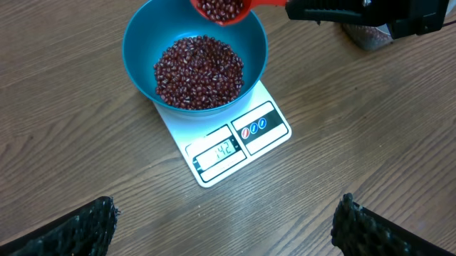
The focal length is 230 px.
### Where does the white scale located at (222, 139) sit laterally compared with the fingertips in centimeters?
Something like 0.8 centimetres to the left.

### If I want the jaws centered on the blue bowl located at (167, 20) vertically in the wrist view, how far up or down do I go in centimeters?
Roughly 6.6 centimetres up.

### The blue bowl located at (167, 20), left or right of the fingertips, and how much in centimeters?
8.4 centimetres to the left, approximately.

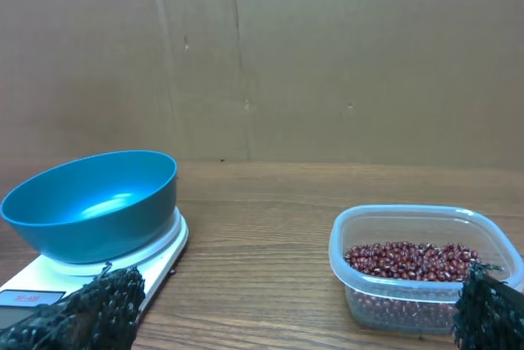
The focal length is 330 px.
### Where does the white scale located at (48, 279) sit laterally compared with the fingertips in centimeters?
Something like 26.4 centimetres to the left.

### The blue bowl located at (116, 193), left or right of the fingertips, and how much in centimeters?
25.0 centimetres to the left, approximately.

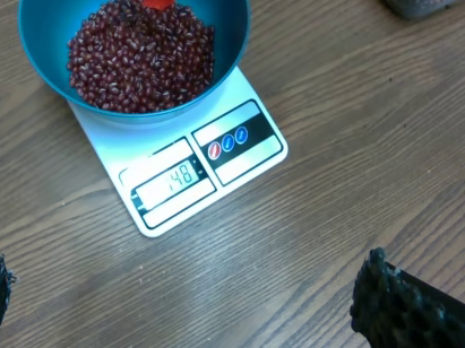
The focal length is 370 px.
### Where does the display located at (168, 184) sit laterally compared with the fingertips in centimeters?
Something like 1.7 centimetres to the left.

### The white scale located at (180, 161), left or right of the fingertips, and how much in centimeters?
0.6 centimetres to the left, approximately.

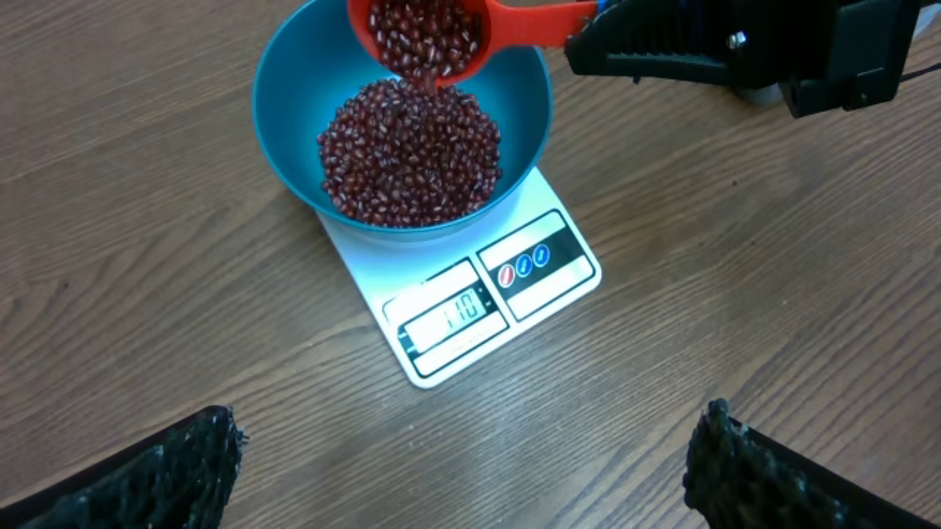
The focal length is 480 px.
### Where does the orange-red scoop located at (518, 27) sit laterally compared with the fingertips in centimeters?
Something like 2.0 centimetres to the right.

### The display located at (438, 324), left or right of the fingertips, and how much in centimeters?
2.2 centimetres to the left, approximately.

